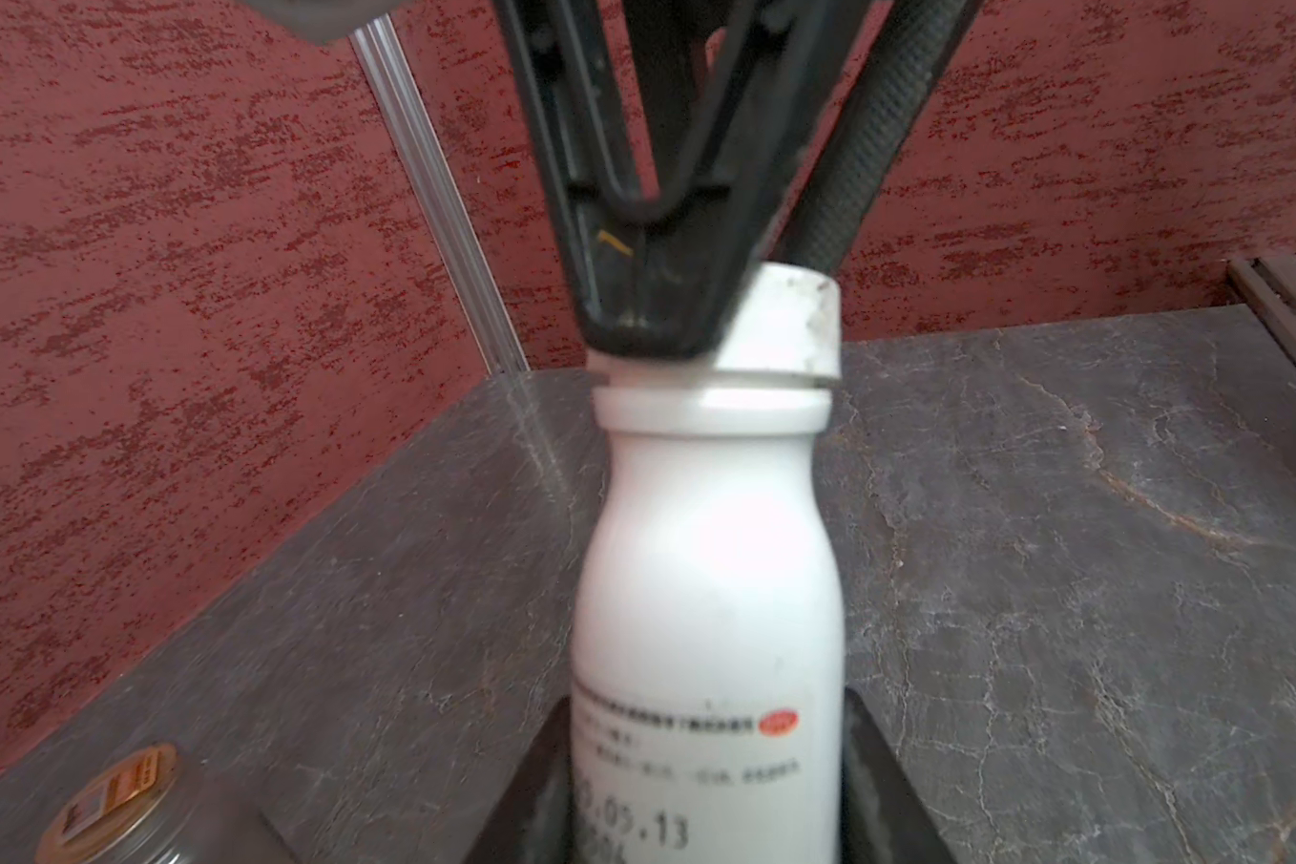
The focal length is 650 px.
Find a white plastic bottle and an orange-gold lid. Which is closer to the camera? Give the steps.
White plastic bottle: at (708, 567), depth: about 6.9 cm
Orange-gold lid: at (109, 806), depth: about 20.3 cm
Depths: 6.9 < 20.3
Closer: white plastic bottle
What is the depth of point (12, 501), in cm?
41.4
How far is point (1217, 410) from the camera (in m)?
0.364
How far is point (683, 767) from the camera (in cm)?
6.6
